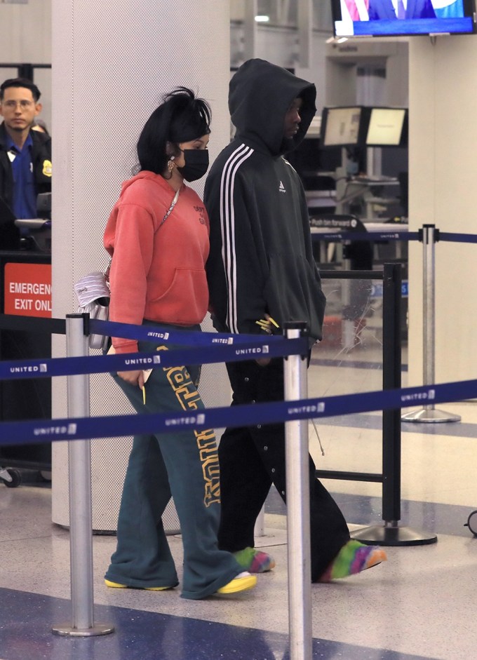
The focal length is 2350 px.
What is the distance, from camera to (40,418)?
35.2 feet

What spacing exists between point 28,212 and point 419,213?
255cm

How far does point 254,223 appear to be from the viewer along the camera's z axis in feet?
23.5

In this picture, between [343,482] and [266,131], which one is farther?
[343,482]

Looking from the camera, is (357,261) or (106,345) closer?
(106,345)

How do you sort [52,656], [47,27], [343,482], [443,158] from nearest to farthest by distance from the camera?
[52,656]
[343,482]
[443,158]
[47,27]

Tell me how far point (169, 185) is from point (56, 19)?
1.78 meters

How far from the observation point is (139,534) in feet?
24.2

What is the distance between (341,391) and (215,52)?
92.8 inches

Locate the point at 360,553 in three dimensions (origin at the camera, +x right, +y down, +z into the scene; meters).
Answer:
(0.39, 0.71, 7.48)

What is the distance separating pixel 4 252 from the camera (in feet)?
35.0

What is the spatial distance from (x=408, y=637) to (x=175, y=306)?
4.08ft

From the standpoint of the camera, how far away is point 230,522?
7684 mm

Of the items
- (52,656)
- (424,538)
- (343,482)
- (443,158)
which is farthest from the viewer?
(443,158)

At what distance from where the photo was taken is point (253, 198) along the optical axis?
7.16m

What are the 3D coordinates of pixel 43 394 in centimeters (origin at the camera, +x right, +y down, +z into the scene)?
(-89, 30, 1077)

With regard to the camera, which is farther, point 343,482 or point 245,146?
point 343,482

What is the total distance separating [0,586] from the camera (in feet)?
25.1

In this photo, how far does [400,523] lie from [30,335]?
2596 millimetres

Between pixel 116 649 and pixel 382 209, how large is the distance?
22.8 m

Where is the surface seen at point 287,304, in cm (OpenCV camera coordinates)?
(15, -8, 725)

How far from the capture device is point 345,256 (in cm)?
2260

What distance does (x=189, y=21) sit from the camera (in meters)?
8.64
